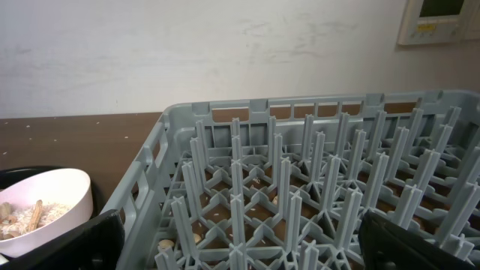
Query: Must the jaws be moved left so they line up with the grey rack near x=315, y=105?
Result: nope
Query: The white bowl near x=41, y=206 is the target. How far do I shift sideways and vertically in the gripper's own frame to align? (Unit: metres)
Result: left 0.256, then down 0.144
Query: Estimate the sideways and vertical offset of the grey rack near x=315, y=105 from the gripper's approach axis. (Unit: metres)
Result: right 0.126, then down 0.052
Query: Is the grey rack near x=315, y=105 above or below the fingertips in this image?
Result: above
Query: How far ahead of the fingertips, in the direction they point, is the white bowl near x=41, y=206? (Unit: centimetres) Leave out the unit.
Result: 17.2
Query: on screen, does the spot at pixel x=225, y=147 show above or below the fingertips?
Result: above
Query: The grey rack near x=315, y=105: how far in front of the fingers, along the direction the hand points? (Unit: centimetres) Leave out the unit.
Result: 31.6
